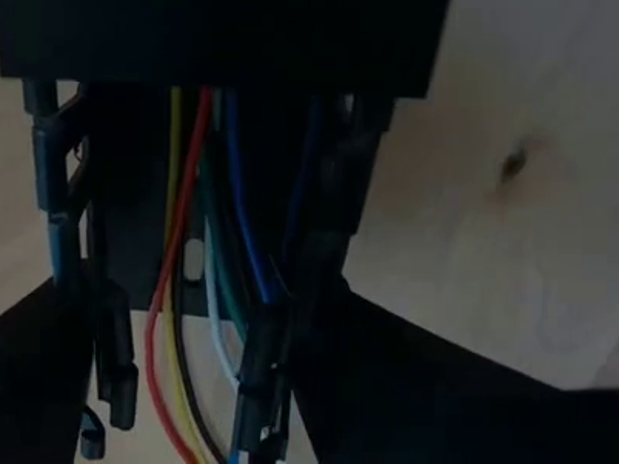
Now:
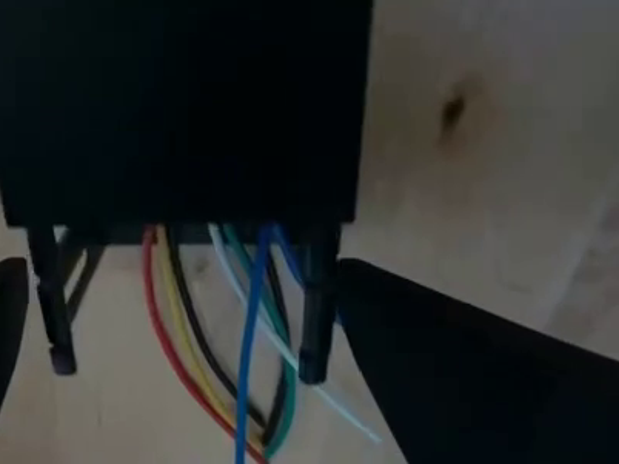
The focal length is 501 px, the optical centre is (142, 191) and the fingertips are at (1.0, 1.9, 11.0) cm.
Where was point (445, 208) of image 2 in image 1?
[492, 262]
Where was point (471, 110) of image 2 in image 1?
[532, 166]
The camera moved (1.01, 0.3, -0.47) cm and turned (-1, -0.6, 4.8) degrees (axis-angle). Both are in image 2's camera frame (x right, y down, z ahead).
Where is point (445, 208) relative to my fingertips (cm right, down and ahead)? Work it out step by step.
Same point in image 1: (492, 262)
Lens distortion: small
Corrected for the turn = (492, 262) rotated by (1, 0.6, -4.8) degrees = (504, 224)
Parallax in x = 504 - 445 = 59 px
Pixels from centre = 504 - 142 = 362 px
Depth = (focal length * move right - pixels from centre * move ahead) / parallax = (501 * 1.01 - 362 * (-0.47)) / 59 = (506.01 - (-170.14)) / 59 = 676.15 / 59 = 11.5 cm
Right of the camera = (x - centre x) * depth / focal length = (445 - 142) * 11.5 / 501 = 7.0 cm
Down from the camera = (y - centre y) * depth / focal length = (208 - 191) * 11.5 / 501 = 0.4 cm
Offset = (right, down, depth) - fingertips = (7.0, 0.4, 11.5) - (1.0, 1.9, 11.0) = (6.0, -1.5, 0.5) cm
If I closed now, would that point be between the fingertips? no
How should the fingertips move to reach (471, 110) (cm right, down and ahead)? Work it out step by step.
Same point in image 1: (532, 166)
Lens distortion: small
Corrected for the turn = (532, 166) rotated by (1, 0.6, -4.8) degrees = (537, 124)
Parallax in x = 537 - 471 = 66 px
Pixels from centre = 537 - 142 = 395 px
Depth = (focal length * move right - pixels from centre * move ahead) / parallax = (501 * 1.01 - 395 * (-0.47)) / 66 = (506.01 - (-185.65)) / 66 = 691.66 / 66 = 10.5 cm
Right of the camera = (x - centre x) * depth / focal length = (471 - 142) * 10.5 / 501 = 6.9 cm
Down from the camera = (y - centre y) * depth / focal length = (110 - 191) * 10.5 / 501 = -1.7 cm
Offset = (right, down, depth) - fingertips = (6.9, -1.7, 10.5) - (1.0, 1.9, 11.0) = (5.9, -3.6, -0.5) cm
If I closed now, would that point be between the fingertips? no
